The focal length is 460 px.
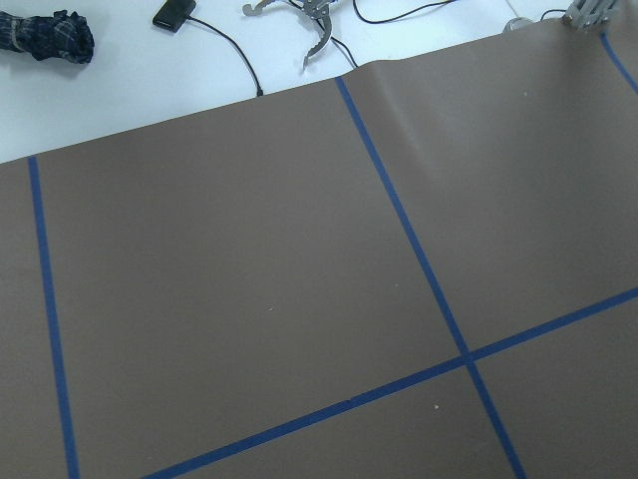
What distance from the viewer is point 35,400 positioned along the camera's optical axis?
46.2 cm

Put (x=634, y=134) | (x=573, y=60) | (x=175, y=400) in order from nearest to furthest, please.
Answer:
(x=175, y=400)
(x=634, y=134)
(x=573, y=60)

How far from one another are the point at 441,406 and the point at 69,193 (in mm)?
487

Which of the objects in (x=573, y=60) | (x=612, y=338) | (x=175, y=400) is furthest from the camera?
(x=573, y=60)

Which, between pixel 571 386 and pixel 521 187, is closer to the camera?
pixel 571 386

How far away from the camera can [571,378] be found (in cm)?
49.3

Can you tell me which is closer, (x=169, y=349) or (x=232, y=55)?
(x=169, y=349)

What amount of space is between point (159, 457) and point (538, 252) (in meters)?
0.47

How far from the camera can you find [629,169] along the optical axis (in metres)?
0.60

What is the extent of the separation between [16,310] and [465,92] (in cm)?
61.3

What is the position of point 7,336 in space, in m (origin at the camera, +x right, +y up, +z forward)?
(-0.328, -0.100, 0.485)

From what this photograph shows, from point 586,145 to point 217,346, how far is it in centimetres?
53.5

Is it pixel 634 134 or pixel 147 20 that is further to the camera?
pixel 147 20

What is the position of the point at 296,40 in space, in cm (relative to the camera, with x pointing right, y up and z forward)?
(-3.5, 31.2, 71.9)

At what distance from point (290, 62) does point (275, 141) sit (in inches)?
7.09

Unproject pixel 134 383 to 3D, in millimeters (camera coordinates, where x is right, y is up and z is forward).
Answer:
(-189, -145, 472)

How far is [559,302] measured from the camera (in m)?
0.53

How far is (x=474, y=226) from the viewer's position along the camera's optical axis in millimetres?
559

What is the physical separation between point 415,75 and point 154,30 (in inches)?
15.47

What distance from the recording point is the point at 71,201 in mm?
548

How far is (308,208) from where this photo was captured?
0.56 meters

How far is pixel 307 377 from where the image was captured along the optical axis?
482 millimetres

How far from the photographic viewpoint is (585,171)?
59.7 cm
